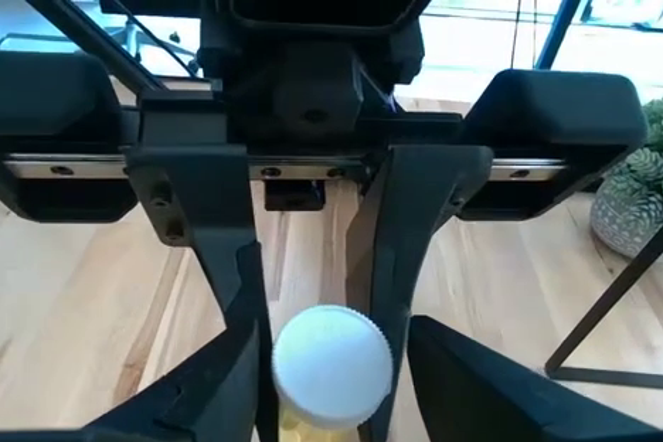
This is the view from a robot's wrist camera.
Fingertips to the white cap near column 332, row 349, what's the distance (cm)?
Approximately 1.2cm
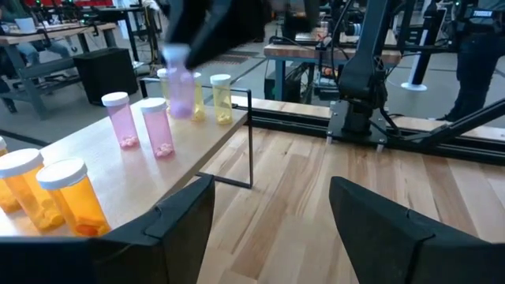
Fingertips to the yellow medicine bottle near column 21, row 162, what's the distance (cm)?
Approximately 17.9cm
